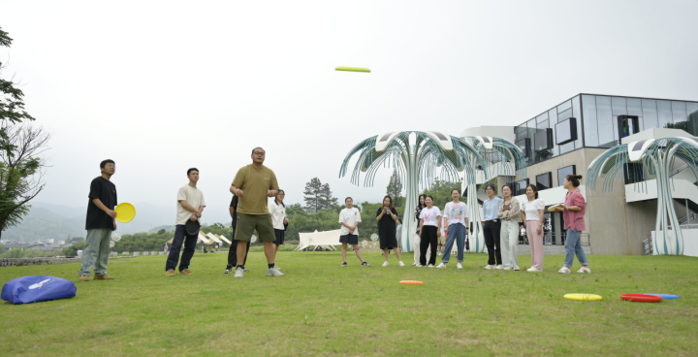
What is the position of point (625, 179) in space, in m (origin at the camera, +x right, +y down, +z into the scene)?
(18.85, 0.10, 29.92)

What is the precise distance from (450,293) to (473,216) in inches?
716

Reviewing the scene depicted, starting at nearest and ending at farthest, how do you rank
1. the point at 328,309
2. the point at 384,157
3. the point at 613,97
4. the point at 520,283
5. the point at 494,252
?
the point at 328,309 → the point at 520,283 → the point at 494,252 → the point at 384,157 → the point at 613,97

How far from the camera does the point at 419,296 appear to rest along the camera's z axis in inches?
197

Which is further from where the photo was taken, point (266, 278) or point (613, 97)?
point (613, 97)

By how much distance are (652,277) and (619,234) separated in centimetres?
2589

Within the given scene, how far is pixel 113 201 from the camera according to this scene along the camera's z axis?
7.61 metres

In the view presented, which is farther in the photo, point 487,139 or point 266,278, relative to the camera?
point 487,139

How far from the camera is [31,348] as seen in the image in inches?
114

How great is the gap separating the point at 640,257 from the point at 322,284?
17.6 meters

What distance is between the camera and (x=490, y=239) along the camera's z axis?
9.66m

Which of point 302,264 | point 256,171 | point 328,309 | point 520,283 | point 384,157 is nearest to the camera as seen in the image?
point 328,309

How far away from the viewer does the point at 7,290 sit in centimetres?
471

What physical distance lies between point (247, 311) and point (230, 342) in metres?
1.10

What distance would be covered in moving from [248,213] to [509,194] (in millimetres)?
5185

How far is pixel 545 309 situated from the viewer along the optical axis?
4086 millimetres

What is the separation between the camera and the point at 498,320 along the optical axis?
143 inches

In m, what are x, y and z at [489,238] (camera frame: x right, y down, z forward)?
(3.09, 1.31, 9.68)

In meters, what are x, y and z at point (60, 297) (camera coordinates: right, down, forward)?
(-3.23, 1.33, 4.91)

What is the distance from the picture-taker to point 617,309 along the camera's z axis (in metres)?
4.08

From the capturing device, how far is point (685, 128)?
32.1 meters

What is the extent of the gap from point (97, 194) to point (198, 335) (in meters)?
5.14

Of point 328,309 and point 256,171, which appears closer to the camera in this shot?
point 328,309
